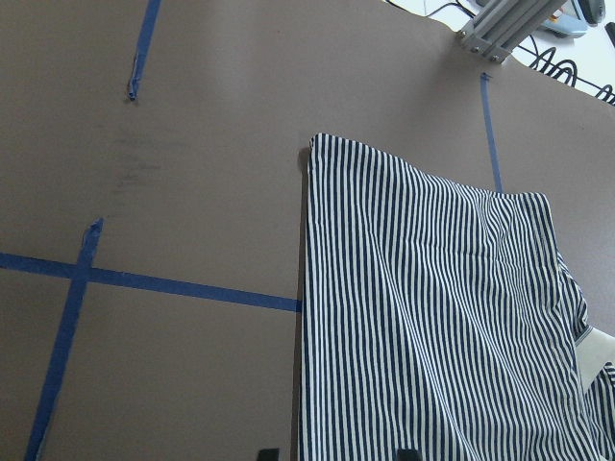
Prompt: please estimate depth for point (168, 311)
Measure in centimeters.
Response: Estimated at 31.5 centimeters.

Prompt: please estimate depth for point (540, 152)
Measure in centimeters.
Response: Estimated at 57.1 centimeters.

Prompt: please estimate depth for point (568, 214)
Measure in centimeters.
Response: Estimated at 54.6 centimeters.

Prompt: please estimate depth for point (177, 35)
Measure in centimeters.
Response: Estimated at 40.8 centimeters.

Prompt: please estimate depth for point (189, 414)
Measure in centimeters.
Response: Estimated at 29.6 centimeters.

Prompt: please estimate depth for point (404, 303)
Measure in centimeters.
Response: Estimated at 39.7 centimeters.

